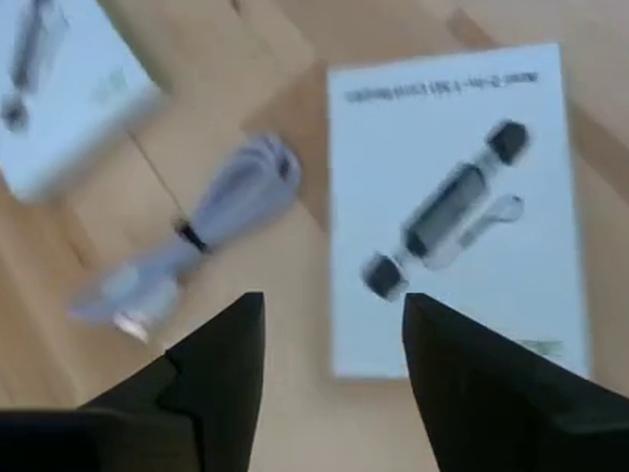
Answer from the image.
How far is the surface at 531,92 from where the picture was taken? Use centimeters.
~17.7 cm
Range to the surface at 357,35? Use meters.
~0.214 m
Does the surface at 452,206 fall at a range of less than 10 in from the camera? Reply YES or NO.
YES
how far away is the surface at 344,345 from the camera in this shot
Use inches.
~7.1 in
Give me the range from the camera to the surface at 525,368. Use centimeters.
~7.2 cm
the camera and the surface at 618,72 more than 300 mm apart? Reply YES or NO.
NO
